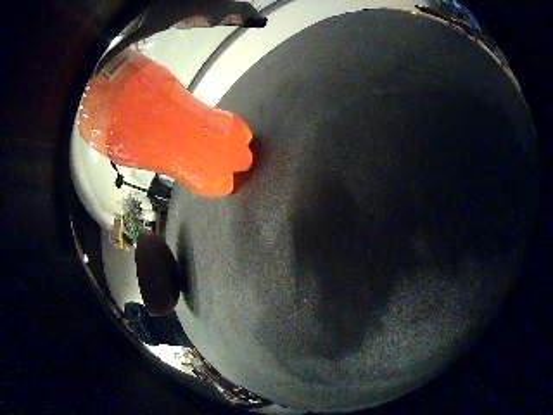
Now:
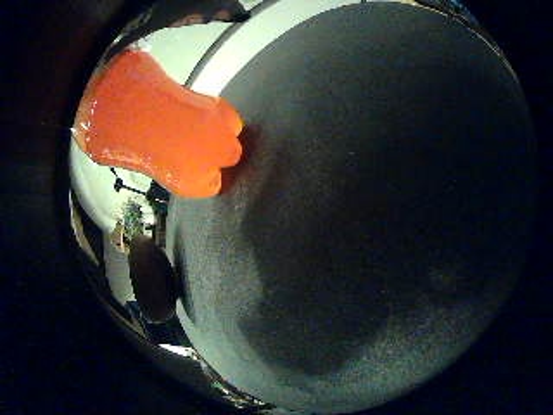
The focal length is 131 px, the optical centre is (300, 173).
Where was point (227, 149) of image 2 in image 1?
[240, 157]
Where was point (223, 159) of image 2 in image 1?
[236, 166]
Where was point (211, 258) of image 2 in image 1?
[218, 254]
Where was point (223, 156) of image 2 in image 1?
[236, 163]
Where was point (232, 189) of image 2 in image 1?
[242, 190]
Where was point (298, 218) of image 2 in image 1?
[303, 219]
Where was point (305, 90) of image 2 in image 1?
[311, 102]
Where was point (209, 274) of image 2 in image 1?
[216, 269]
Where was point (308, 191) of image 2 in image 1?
[312, 196]
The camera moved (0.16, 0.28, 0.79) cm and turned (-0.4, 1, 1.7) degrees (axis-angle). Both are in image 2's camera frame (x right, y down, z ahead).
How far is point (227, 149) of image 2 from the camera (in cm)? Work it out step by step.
Same point in image 1: (240, 157)
Lens distortion: too large to triangulate
Depth ~ 7.2 cm
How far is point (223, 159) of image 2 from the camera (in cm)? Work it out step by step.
Same point in image 1: (236, 166)
Lens distortion: too large to triangulate
Depth ~ 7.2 cm
